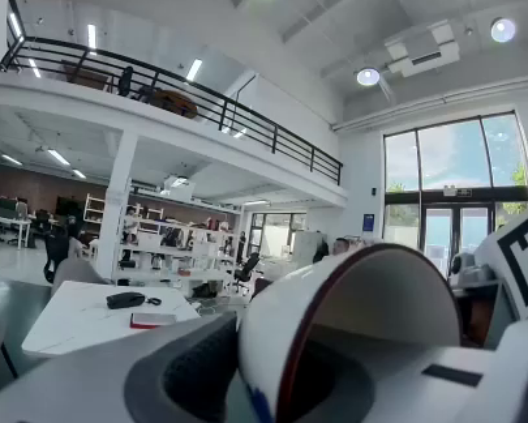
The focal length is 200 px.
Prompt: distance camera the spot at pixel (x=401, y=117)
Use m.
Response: approximately 4.52 meters

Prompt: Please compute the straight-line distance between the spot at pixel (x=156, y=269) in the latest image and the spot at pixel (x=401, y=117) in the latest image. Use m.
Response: approximately 6.67 meters

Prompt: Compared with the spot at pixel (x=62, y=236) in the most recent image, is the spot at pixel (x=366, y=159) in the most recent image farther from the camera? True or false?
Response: true

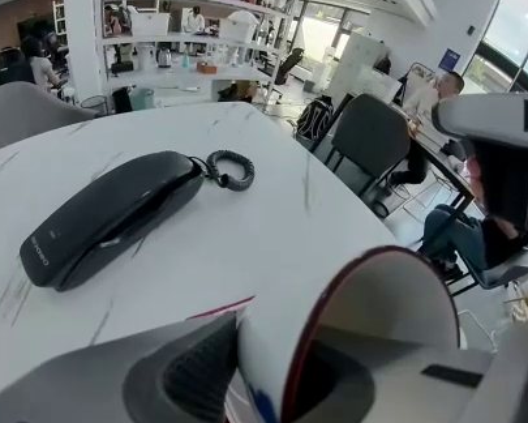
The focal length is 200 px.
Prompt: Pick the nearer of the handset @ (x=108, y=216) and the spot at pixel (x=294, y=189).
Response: the handset @ (x=108, y=216)

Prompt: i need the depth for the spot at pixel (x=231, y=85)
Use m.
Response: approximately 2.32 meters

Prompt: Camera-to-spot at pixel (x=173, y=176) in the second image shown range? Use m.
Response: approximately 0.17 meters

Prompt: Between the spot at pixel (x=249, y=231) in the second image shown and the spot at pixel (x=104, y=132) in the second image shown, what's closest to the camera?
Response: the spot at pixel (x=249, y=231) in the second image shown

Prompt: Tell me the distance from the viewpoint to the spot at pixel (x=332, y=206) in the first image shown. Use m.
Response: approximately 5.70 meters

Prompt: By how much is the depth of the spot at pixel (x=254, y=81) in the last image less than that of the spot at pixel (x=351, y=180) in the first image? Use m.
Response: 3.00 meters

